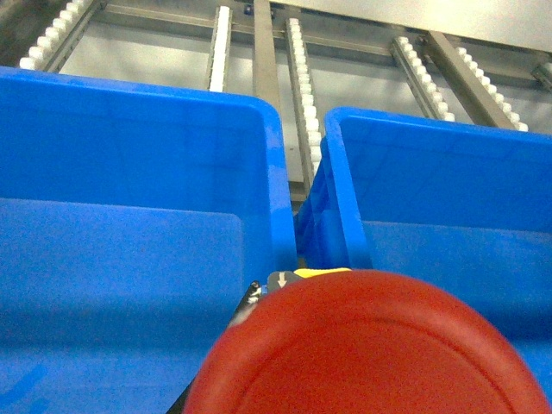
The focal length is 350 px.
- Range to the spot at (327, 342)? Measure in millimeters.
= 69
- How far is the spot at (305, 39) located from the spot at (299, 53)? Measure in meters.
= 0.150
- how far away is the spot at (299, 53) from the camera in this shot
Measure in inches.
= 29.3
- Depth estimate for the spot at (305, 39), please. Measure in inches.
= 34.0
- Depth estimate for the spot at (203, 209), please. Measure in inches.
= 15.9
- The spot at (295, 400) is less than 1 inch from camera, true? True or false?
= false
